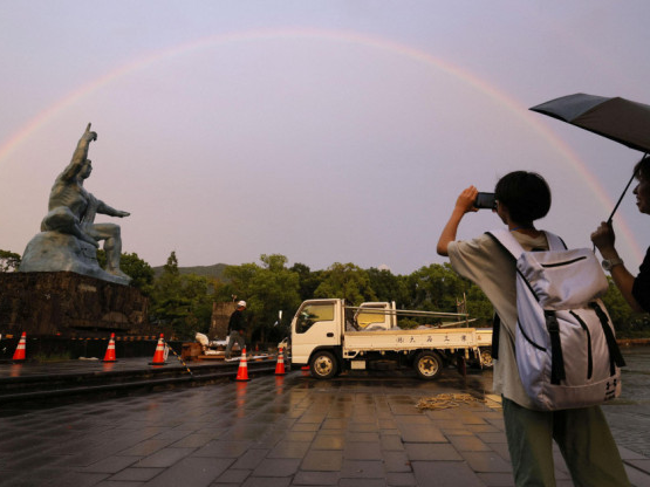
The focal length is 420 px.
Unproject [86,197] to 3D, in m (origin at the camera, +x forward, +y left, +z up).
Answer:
(20.75, 11.43, 2.22)

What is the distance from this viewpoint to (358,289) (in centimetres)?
5614

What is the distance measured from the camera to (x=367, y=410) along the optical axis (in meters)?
6.53

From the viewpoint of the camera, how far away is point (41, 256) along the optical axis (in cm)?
1862

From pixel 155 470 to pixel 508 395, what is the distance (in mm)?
3041

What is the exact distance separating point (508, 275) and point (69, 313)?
18452 millimetres

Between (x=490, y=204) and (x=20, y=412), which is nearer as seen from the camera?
(x=490, y=204)

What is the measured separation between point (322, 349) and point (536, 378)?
35.4 feet

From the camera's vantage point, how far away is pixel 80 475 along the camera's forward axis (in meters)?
3.34

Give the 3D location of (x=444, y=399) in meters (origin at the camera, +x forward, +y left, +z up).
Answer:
(7.32, -2.11, -2.75)

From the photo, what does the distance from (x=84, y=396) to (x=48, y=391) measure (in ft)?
2.42

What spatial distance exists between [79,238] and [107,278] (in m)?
2.30

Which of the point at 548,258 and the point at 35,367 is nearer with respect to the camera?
the point at 548,258

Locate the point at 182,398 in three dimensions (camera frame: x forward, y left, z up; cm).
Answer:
(781, 259, -283)

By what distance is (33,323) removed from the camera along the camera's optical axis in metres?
15.7

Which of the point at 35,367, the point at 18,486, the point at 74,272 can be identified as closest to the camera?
the point at 18,486

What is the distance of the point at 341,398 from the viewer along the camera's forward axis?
7.92 meters

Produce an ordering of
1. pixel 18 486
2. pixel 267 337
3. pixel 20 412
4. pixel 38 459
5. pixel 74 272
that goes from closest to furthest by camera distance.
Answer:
1. pixel 18 486
2. pixel 38 459
3. pixel 20 412
4. pixel 74 272
5. pixel 267 337

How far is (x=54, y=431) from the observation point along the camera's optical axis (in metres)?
4.87

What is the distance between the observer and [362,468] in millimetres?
3554

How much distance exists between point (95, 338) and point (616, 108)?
1808 centimetres

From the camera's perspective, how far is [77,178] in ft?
65.2
